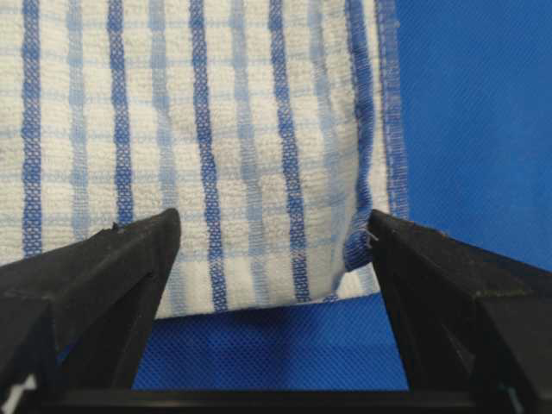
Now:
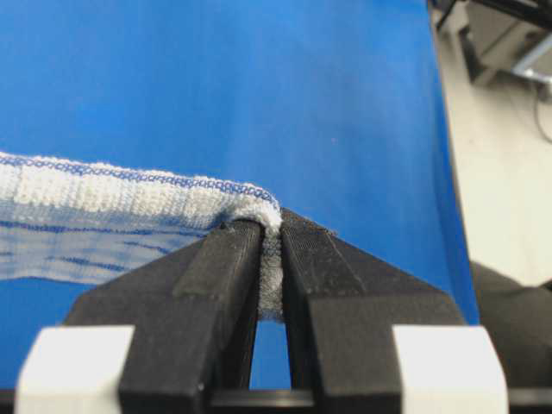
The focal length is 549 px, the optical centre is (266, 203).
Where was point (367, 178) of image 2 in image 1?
out of view
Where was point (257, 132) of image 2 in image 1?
out of view
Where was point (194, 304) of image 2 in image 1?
on the gripper
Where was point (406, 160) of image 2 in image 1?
out of view
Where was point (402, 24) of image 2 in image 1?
out of view
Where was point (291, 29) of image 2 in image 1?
out of view
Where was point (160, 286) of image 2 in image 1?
on the gripper
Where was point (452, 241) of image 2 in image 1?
out of view
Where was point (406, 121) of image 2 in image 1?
out of view
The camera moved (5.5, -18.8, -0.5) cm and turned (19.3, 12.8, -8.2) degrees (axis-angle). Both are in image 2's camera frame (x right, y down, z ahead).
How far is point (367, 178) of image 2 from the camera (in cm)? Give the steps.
In image 1: out of view, so can't triangulate
Estimated depth ≈ 38.3 cm
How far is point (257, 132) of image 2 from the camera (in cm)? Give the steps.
In image 1: out of view, so can't triangulate
Estimated depth ≈ 36.3 cm
